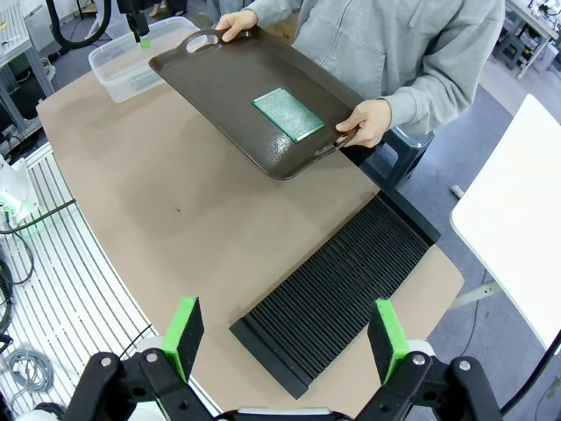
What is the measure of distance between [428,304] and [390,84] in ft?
1.713

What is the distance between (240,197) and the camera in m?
0.697

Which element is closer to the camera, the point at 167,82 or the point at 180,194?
the point at 167,82

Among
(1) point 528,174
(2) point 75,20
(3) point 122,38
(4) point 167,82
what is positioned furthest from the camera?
(2) point 75,20

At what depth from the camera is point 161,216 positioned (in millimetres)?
654

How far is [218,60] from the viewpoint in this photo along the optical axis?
25.74 inches

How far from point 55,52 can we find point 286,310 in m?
2.790

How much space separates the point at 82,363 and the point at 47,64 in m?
2.396

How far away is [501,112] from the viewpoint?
237.5cm

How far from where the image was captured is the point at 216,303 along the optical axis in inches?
23.44

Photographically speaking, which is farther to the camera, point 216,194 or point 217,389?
point 216,194

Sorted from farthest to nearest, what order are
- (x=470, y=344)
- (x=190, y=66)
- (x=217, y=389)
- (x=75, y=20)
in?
(x=75, y=20) > (x=470, y=344) > (x=190, y=66) > (x=217, y=389)

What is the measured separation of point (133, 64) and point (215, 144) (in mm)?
448

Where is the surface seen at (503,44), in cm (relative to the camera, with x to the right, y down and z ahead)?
(261.6, -203.3, 261.6)

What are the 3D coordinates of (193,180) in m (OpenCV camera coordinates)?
(-0.199, -0.086, 0.699)

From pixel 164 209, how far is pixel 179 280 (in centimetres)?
16.3

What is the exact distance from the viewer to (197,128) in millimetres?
763

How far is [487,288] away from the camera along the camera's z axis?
84.0 cm

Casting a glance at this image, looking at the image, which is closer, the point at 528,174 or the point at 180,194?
the point at 180,194

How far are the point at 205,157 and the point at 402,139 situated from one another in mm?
1073

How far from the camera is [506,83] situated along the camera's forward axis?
8.478ft

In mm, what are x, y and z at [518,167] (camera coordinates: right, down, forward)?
(837, -178, 876)

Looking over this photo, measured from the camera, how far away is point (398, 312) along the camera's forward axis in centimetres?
63.1
